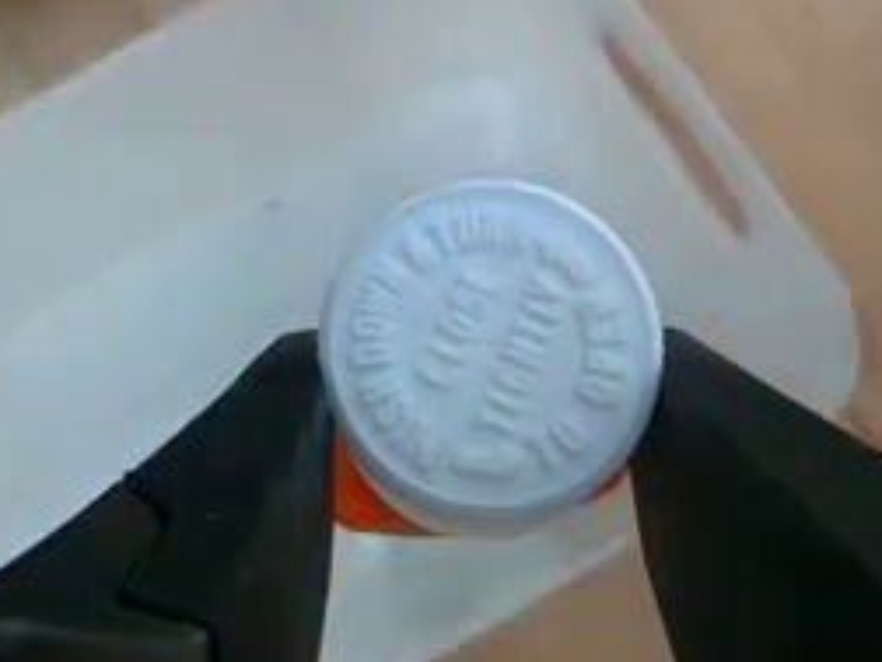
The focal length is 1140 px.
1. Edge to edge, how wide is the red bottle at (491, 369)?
2.9 cm
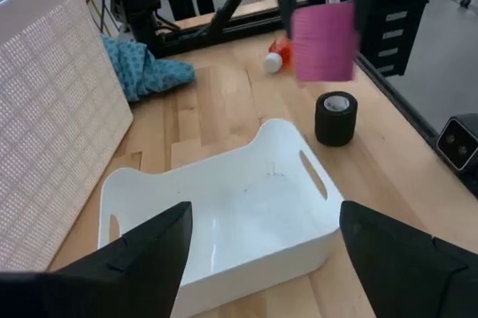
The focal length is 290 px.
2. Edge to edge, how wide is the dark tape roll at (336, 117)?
4.7 cm
